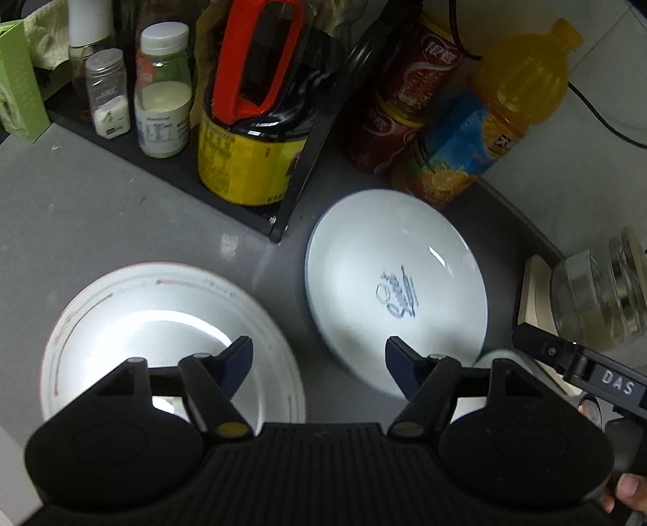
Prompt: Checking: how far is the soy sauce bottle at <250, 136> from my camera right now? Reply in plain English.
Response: The range from the camera to the soy sauce bottle at <250, 136> is 18.1 centimeters.

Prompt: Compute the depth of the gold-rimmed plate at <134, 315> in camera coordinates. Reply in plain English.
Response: The range from the camera to the gold-rimmed plate at <134, 315> is 19.1 centimeters.

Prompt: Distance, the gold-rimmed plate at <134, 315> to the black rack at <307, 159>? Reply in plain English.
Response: The estimated distance from the black rack at <307, 159> to the gold-rimmed plate at <134, 315> is 16.5 centimeters.

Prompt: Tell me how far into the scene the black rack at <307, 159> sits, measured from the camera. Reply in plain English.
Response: Along the camera's viewing axis, the black rack at <307, 159> is 17.4 centimeters out.

